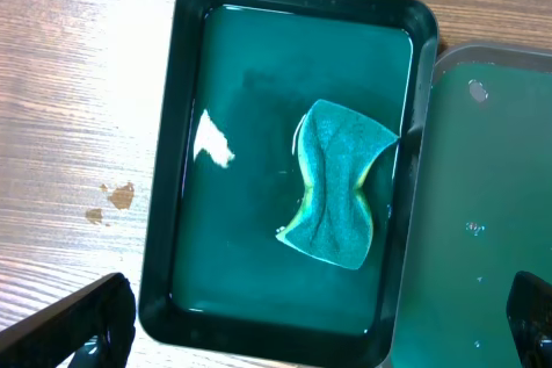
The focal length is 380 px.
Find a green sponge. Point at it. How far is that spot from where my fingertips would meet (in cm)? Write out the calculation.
Where the fingertips would meet: at (318, 293), depth ~ 9.5 cm
Green sponge: at (342, 139), depth ~ 27.1 cm
Ahead = object depth - fingertip depth = 27.1 - 9.5 = 17.6 cm
Right of the fingertips ~ 1.6 cm
Down from the fingertips ~ -4.8 cm
Total distance = sqrt(ahead**2 + right**2 + down**2) = sqrt(17.6**2 + 1.6**2 + (-4.8)**2) = 18.3 cm
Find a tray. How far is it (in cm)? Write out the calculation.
Location: (283, 44)
Opposite edges: (157, 155), (412, 188)
Size in the image = sqrt((412 - 157)**2 + (188 - 155)**2) = 257 px
True size ~ 19.4 cm
Distance from the camera = focal length * true size / size in the image = 380 * 19.4 / 257 = 28.7 cm
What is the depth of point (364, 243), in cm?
27.2
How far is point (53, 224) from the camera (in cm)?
30.9
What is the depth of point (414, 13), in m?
0.271
